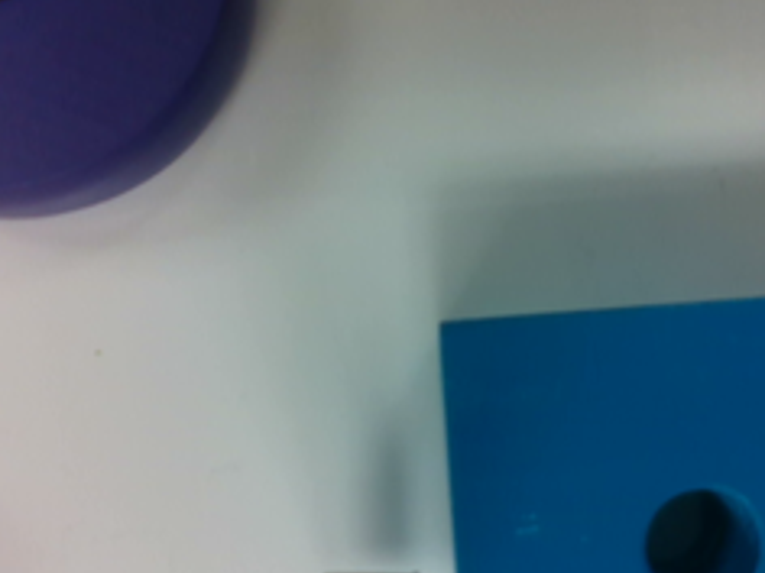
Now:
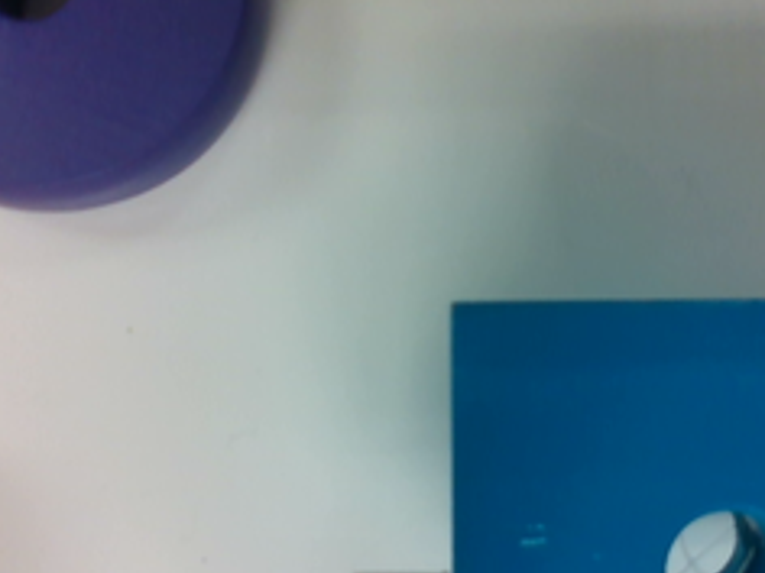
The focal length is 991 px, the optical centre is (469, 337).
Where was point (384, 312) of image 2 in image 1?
[381, 332]
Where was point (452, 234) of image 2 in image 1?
[457, 246]
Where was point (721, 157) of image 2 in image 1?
[753, 162]
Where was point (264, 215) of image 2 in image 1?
[248, 224]
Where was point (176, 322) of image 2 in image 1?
[149, 342]
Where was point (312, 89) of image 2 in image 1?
[303, 85]
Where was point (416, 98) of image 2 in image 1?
[418, 96]
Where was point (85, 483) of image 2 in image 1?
[45, 524]
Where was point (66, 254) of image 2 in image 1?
[26, 266]
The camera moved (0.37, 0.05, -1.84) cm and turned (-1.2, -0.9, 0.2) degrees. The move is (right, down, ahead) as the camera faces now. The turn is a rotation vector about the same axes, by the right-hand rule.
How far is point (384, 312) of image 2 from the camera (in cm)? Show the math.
Same point in image 1: (381, 332)
Lens distortion: small
With the camera's turn undone = (381, 332) rotated by (1.2, 0.9, -0.2) degrees = (397, 312)
Disparity in x = 397 − 384 = 13 px
Pixels from centre = 397 − 469 = -72 px
Depth = (focal length × move right − pixels from centre × move ahead) ÷ disparity = (991 × 0.37 − (-72) × (-1.84)) ÷ 13 = (366.67 − 132.48) ÷ 13 = 234.19 ÷ 13 = 18.0 cm
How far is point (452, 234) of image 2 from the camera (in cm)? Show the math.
Same point in image 1: (457, 246)
Lens distortion: small
With the camera's turn undone = (457, 246) rotated by (1.2, 0.9, -0.2) degrees = (472, 225)
Disparity in x = 472 − 452 = 20 px
Pixels from centre = 472 − 469 = 3 px
Depth = (focal length × move right − pixels from centre × move ahead) ÷ disparity = (991 × 0.37 − 3 × (-1.84)) ÷ 20 = (366.67 − (-5.52)) ÷ 20 = 372.19 ÷ 20 = 18.6 cm
